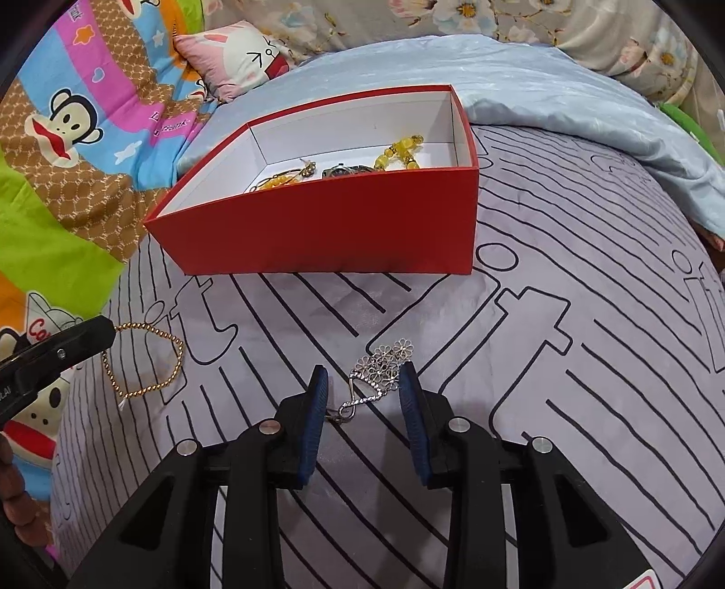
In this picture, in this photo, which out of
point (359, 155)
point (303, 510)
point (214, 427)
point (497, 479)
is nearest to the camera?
point (497, 479)

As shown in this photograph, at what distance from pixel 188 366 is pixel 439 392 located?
0.155 meters

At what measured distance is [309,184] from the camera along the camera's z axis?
0.115 m

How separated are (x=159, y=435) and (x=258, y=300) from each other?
11.7cm

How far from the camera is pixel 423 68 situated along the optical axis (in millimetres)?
378

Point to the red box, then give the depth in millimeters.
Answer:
(326, 227), 138 millimeters

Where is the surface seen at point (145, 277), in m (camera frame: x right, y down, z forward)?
(-0.230, -0.028, 0.230)

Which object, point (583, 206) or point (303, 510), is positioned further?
point (583, 206)

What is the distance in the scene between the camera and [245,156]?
26.4 cm

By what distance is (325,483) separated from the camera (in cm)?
10.6

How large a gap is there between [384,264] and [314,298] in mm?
45

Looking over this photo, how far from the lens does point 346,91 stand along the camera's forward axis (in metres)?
0.332

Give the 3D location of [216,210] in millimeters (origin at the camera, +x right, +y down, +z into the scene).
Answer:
(-84, -53, 137)

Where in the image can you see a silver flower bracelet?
(385, 366)

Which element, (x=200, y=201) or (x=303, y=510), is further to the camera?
(x=200, y=201)

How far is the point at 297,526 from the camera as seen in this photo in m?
0.095

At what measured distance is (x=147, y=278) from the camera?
0.227 m

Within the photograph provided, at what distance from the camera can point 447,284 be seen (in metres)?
0.147

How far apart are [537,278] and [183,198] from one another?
27.3cm
